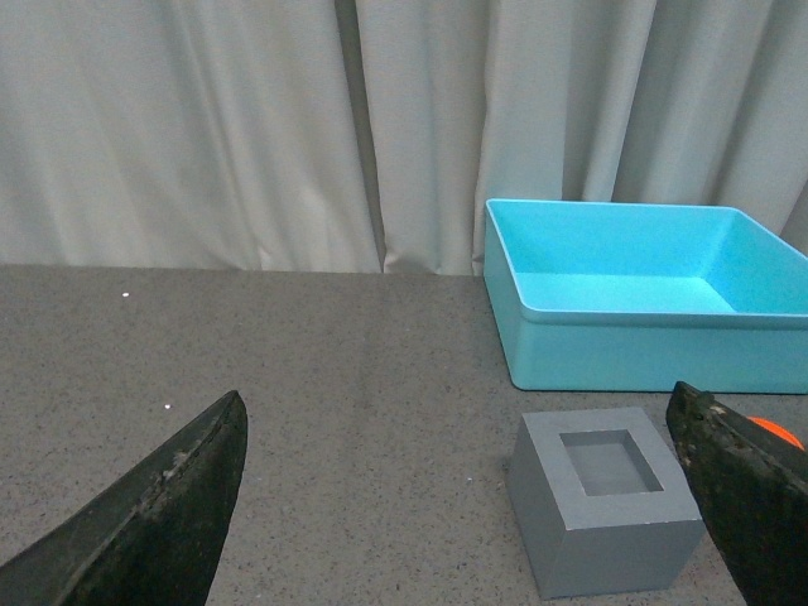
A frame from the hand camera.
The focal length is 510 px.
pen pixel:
Pen not found
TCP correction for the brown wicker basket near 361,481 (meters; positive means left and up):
Brown wicker basket not found
